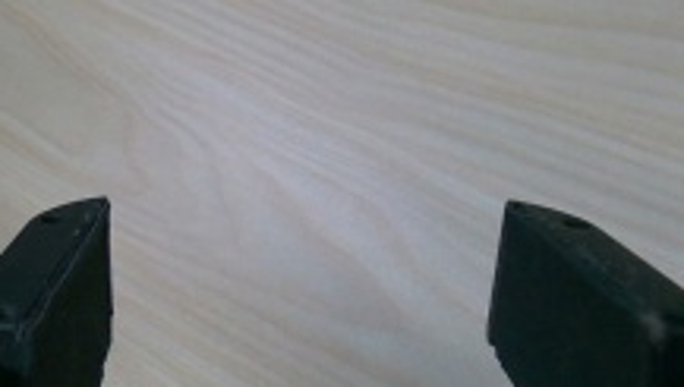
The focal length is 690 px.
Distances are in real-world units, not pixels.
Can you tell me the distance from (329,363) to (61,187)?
0.370 feet

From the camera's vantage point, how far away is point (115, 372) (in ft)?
0.647

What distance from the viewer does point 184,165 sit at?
22.8 cm

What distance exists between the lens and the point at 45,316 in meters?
0.068

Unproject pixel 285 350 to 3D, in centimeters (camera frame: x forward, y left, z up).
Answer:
(19.6, 1.7, -4.5)

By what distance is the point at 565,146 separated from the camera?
8.55 inches

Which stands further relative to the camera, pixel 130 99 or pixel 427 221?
pixel 130 99

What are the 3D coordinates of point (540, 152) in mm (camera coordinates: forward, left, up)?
(217, -58, 12)

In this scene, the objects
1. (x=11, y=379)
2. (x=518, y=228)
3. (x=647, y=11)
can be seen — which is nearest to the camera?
(x=11, y=379)

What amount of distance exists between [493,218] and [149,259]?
105 mm

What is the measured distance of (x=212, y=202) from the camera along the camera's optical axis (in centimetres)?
22.0

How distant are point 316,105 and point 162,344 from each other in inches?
3.70

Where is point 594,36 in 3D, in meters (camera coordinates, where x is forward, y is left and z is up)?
(0.235, -0.079, 0.051)

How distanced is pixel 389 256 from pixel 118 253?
86 millimetres

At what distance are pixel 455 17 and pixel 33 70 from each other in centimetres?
16.1

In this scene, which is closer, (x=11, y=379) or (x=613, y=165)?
(x=11, y=379)

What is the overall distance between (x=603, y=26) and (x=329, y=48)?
88mm

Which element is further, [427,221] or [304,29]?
[304,29]

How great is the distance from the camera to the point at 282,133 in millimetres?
230

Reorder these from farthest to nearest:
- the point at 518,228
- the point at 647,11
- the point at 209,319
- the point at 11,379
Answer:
the point at 647,11, the point at 209,319, the point at 518,228, the point at 11,379

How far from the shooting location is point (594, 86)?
0.226 metres

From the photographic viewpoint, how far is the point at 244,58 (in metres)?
0.246

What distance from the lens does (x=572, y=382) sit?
0.284 ft
